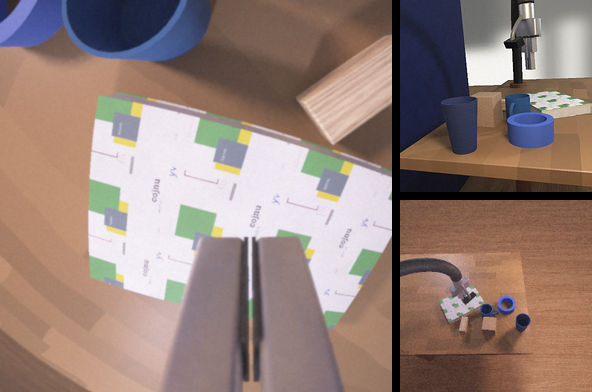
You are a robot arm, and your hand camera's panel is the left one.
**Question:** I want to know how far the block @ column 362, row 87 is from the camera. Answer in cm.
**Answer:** 14.7 centimeters

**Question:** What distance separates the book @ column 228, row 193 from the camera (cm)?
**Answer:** 19.5 centimeters

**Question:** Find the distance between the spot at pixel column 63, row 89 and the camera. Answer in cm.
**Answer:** 21.4 centimeters

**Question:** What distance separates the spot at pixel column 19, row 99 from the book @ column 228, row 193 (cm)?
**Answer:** 20.9 centimeters

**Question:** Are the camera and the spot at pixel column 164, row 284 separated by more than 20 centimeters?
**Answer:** yes

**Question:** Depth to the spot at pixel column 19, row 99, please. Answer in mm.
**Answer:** 223 millimeters

